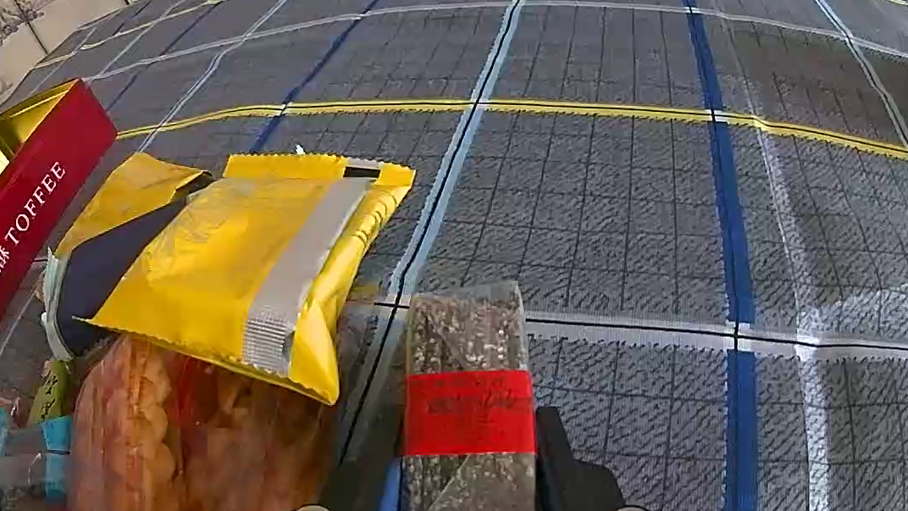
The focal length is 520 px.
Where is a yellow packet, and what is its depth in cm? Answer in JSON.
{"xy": [246, 282], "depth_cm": 12.1}
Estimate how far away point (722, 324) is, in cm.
13.8
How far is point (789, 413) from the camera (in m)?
0.12
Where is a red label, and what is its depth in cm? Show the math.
Position in the image: (480, 408)
Edge pixels: (405, 414), (532, 410)
Apparent size = √((532 - 405)² + (414 - 410)²) = 127 px
Actual size ≈ 2.5 cm
Depth = focal length · actual size / apparent size = 520 · 2.5 / 127 = 10.2 cm
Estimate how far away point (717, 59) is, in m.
0.22
